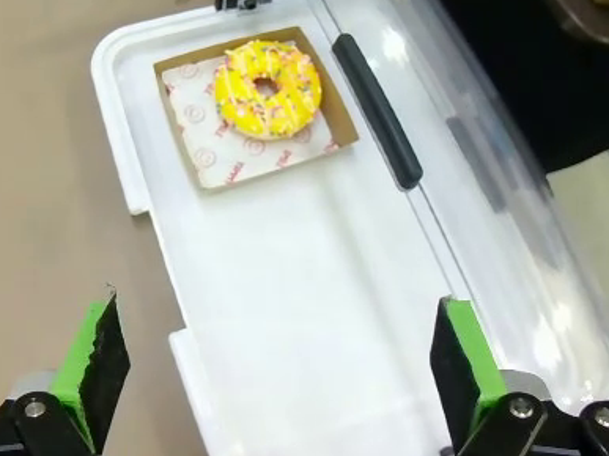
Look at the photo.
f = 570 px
Prompt: What's the yellow donut's width?
Response: The yellow donut is roughly 3.6 in across.

Prompt: Quick one: depth of the yellow donut?
Response: The image puts the yellow donut at a depth of 18.9 in.

